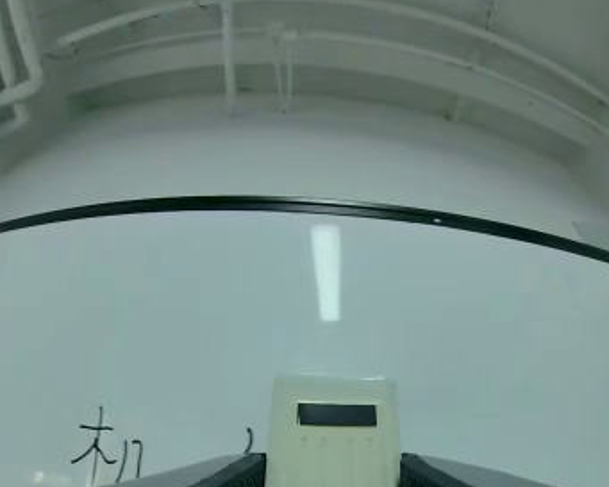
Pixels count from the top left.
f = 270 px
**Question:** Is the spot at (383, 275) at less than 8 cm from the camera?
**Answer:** No.

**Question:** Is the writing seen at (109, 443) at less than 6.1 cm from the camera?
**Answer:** No.

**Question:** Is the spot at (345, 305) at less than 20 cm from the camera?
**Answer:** Yes.

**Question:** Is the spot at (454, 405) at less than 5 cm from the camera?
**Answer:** No.

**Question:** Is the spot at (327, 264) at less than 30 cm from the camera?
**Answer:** Yes.

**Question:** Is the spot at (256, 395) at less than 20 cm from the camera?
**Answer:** Yes.

